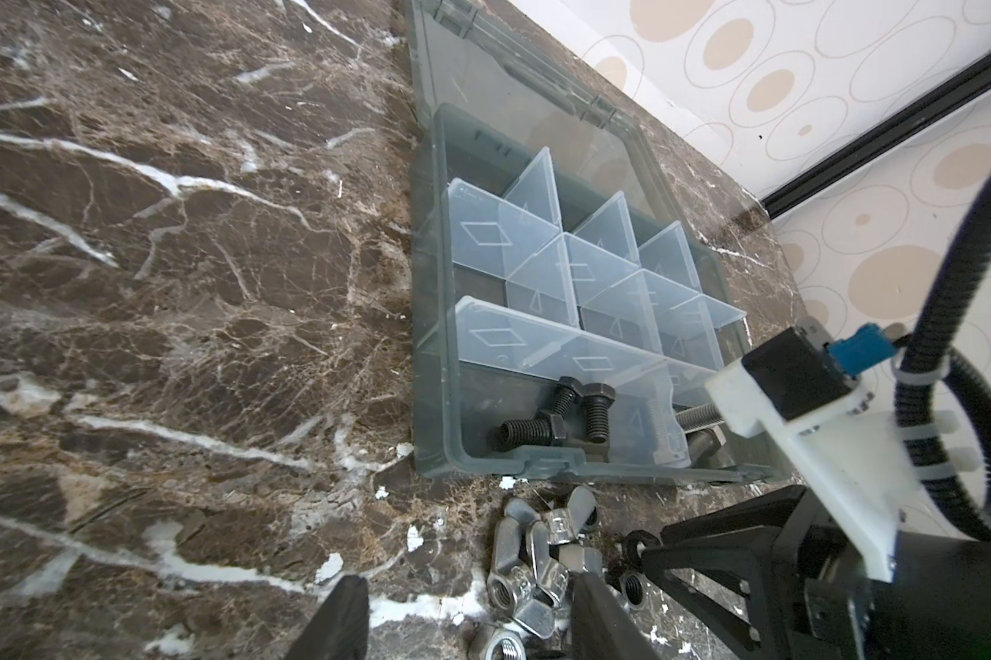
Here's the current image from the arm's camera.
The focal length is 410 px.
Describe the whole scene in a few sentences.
An open, translucent grey organizer with divided compartments sits on a brown marble-patterned surface with white veins. Some dark bolts are inside it, and a pile of metal wing nuts lies in front of it. Black robotic parts with a white bracket and ribbed cables are on the right, and the wall behind has a pattern of circles.
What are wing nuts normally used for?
They are threaded onto bolts and tightened by hand to fasten things without tools.
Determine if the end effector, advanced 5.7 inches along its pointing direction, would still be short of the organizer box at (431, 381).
No.
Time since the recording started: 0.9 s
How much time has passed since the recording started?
0.9 s
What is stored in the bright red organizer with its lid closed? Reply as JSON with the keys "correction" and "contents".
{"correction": "The organizer is translucent grey and its lid is open.", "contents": "dark bolts"}
